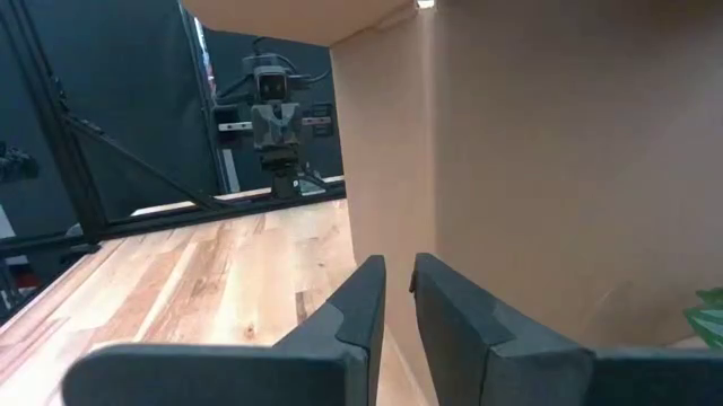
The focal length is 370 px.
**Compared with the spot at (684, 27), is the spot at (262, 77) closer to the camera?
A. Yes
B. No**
B

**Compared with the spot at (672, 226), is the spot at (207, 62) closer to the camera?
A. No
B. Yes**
A

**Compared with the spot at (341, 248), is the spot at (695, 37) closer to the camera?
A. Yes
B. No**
A

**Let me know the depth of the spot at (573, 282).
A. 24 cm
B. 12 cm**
A

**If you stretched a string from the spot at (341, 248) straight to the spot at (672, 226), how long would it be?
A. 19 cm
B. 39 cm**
B

